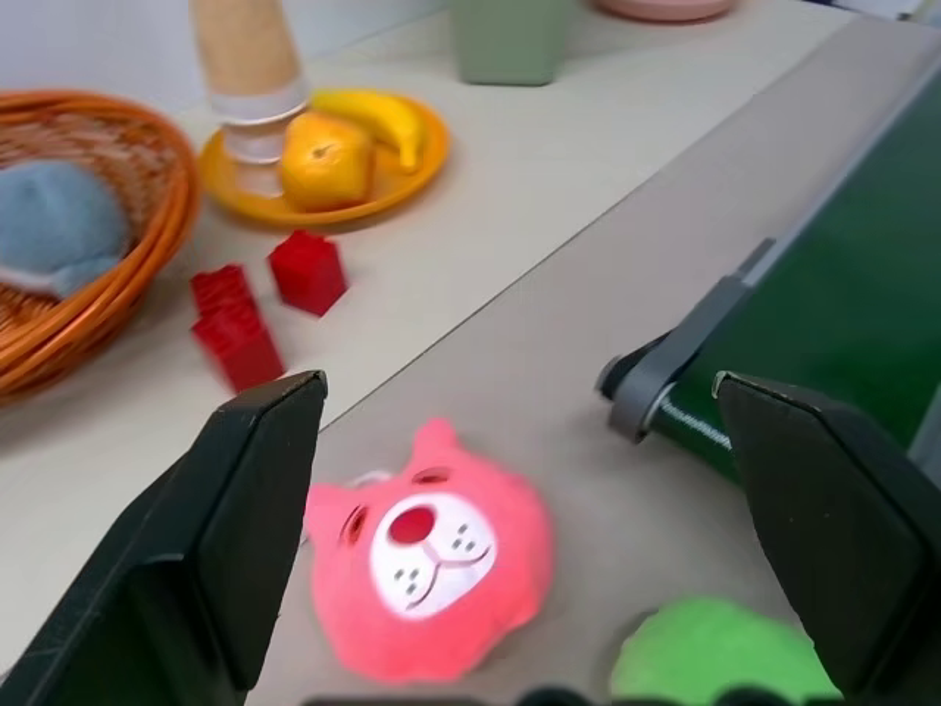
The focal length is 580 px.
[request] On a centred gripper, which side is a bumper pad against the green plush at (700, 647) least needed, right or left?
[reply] left
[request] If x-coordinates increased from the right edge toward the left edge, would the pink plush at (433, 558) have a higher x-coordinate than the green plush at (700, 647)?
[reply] yes
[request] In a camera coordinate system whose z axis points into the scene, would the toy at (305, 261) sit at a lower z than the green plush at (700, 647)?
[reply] no
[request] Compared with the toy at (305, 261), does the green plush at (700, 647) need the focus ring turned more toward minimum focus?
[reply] yes
